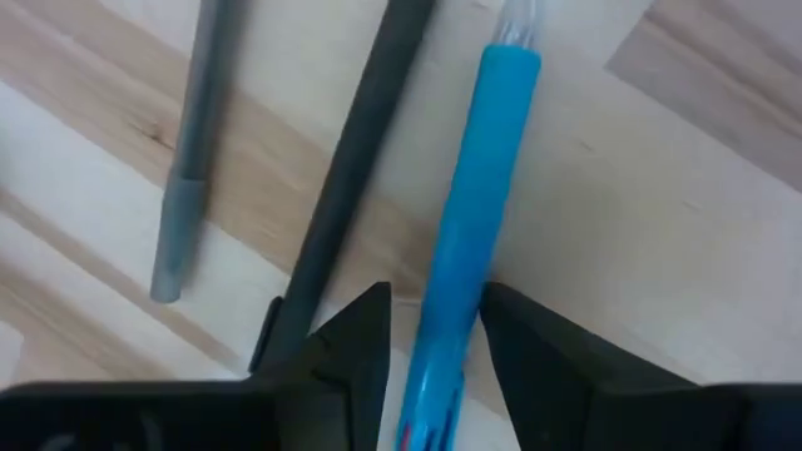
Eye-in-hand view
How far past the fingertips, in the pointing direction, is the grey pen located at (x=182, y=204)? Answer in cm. Roughly 1.7 cm.
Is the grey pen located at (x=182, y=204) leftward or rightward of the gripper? Left!
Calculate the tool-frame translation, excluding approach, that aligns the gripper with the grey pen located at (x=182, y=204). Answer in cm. Move 7.4 cm left and 2.1 cm up.
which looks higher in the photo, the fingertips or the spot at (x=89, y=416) In the photo, the fingertips appear higher than the spot at (x=89, y=416).
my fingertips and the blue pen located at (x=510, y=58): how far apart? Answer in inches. 2.4 in away.
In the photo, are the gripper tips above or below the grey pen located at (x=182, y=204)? The gripper tips appear below the grey pen located at (x=182, y=204) in the photo.
